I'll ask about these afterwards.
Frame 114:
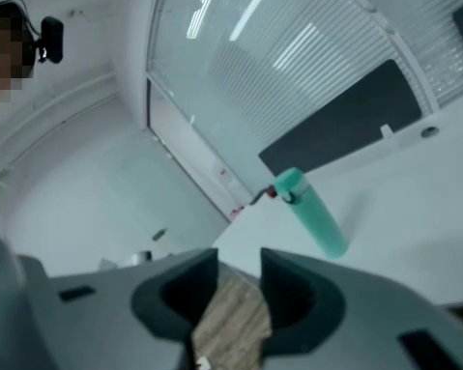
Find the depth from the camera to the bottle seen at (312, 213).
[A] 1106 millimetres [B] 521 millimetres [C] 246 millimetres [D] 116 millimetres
[C]

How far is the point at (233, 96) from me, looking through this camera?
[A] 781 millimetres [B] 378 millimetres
[A]

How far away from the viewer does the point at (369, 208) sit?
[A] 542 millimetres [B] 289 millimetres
[B]

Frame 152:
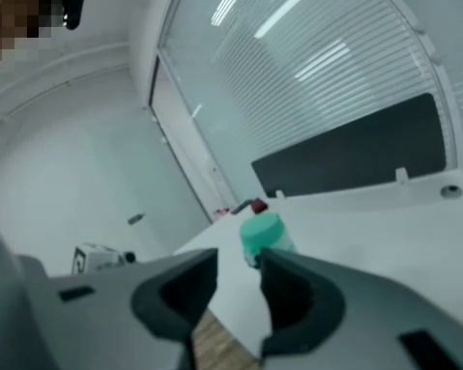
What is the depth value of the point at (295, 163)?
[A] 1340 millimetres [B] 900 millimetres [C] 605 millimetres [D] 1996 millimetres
[C]

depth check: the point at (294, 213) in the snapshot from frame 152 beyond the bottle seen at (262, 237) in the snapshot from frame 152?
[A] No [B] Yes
[B]

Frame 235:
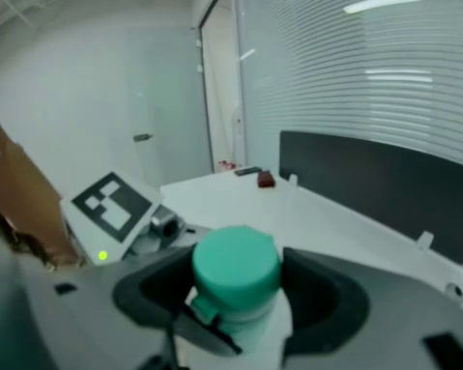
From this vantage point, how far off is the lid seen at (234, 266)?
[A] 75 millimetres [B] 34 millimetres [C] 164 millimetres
[A]

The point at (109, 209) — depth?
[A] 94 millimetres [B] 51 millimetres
[A]

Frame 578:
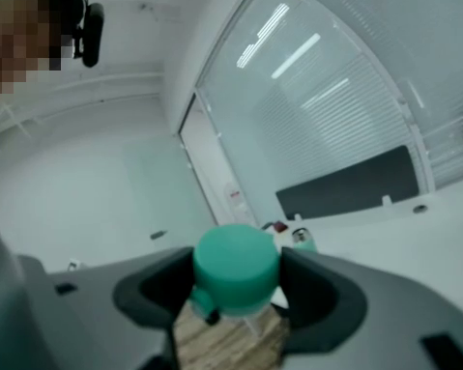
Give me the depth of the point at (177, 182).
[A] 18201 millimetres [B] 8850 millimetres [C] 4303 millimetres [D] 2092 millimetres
[D]

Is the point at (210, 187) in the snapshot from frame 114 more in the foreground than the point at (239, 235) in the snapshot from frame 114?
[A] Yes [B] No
[B]

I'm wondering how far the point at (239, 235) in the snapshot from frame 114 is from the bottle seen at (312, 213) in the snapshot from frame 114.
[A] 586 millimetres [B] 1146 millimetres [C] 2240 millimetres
[A]

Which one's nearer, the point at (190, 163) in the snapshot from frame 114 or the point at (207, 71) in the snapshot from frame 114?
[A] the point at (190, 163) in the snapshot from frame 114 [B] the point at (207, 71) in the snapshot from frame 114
[B]

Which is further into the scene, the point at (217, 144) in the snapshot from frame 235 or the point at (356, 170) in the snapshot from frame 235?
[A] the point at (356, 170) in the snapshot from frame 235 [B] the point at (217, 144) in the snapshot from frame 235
[B]

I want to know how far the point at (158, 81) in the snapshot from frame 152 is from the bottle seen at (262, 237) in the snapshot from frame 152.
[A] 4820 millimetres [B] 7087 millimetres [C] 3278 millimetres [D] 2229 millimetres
[C]

